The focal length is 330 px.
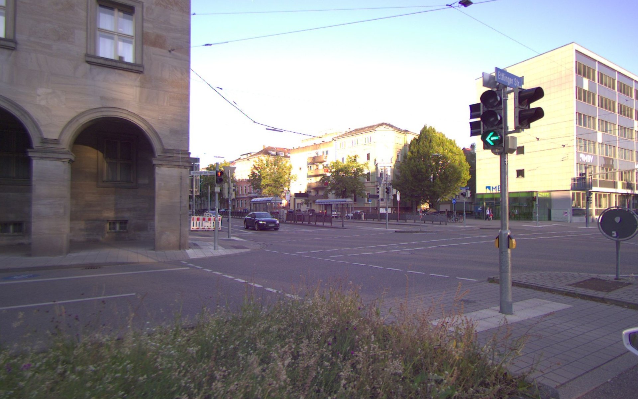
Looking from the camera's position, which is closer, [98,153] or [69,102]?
[69,102]

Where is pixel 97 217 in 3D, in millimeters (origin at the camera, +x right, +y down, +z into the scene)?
(-9905, 654, 14461)

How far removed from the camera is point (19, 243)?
12846 mm

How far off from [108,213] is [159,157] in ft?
14.8

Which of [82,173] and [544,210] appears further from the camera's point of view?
[544,210]

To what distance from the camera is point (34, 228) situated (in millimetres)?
10738

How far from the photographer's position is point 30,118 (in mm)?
10789

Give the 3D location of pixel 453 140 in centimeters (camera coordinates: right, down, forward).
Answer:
(2271, -1023, 5646)

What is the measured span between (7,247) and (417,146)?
52195 millimetres

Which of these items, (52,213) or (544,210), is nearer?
(52,213)

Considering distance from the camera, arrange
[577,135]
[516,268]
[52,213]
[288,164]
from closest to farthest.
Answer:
[516,268] < [52,213] < [577,135] < [288,164]

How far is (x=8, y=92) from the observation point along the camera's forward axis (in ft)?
34.3

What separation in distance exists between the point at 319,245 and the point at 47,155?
33.7ft

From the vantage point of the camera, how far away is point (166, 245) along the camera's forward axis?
12.7m

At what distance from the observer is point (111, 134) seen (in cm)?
1477

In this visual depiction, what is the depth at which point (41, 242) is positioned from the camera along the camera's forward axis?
10.8m

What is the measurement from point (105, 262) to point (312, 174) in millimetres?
64973

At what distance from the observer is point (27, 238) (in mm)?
13253

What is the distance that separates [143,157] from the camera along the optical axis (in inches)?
606

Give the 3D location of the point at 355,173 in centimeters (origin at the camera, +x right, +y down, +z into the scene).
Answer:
(631, -512, 6116)

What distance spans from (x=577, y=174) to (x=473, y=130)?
4075 centimetres

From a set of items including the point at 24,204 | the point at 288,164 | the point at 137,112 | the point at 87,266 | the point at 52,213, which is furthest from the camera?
the point at 288,164

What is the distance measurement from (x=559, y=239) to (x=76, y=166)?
21916mm
